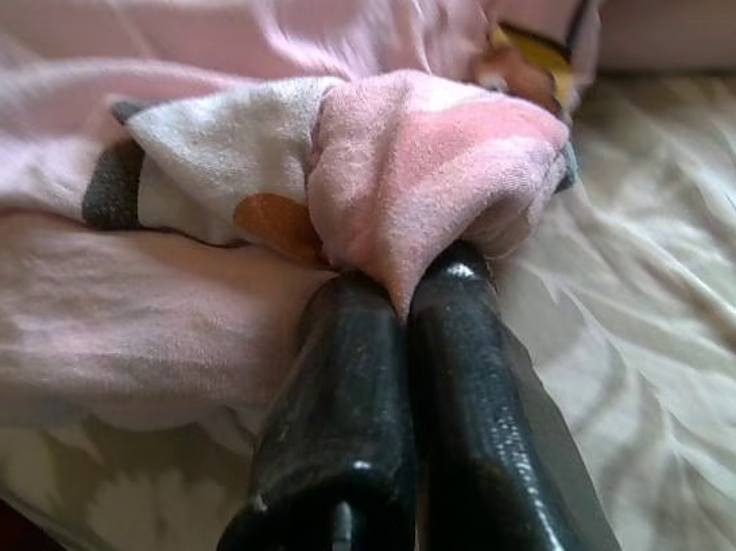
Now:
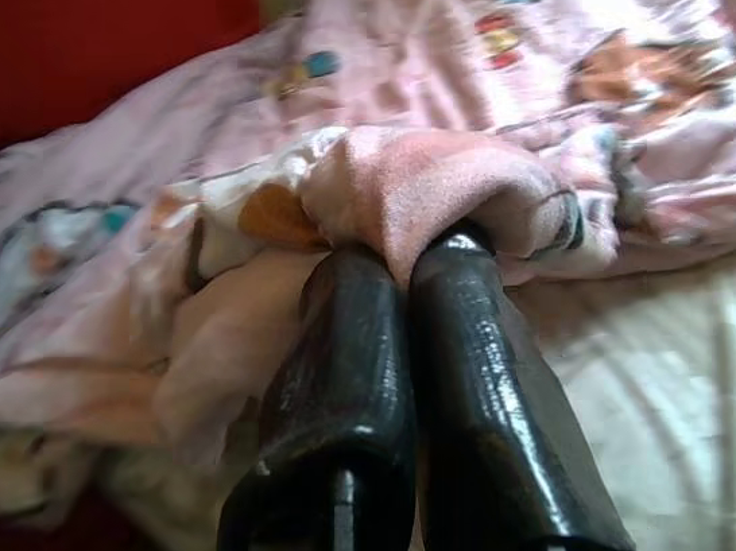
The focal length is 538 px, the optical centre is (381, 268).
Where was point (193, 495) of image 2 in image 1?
[47, 462]
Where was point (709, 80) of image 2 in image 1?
out of view
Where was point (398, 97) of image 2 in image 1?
out of view
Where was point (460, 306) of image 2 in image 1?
on the gripper
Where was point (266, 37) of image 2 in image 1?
out of view
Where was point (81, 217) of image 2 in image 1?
out of view
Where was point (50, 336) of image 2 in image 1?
out of view
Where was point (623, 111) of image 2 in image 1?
out of view
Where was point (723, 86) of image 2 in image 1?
out of view
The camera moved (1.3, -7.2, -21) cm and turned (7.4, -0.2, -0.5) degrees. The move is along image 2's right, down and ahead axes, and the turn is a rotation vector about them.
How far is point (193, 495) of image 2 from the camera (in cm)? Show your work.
Match in image 1: (47, 462)
Lens distortion: small
Corrected for the turn = (47, 462) rotated by (-7.4, 0.2, 0.5) degrees = (28, 541)
Parallax in x = 28 − 193 = -165 px
Pixels from centre = 28 − 381 = -353 px
Depth = (focal length × move right − pixels from centre × move ahead) / parallax = (538 × 1.3 − (-353) × (-21)) / (-165) = (699.4 − 7413) / (-165) = -6713.6 / (-165) = 40.7 cm
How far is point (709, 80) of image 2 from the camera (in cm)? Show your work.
Match in image 1: out of view, so can't triangulate
Depth by eye ≈ 55.2 cm
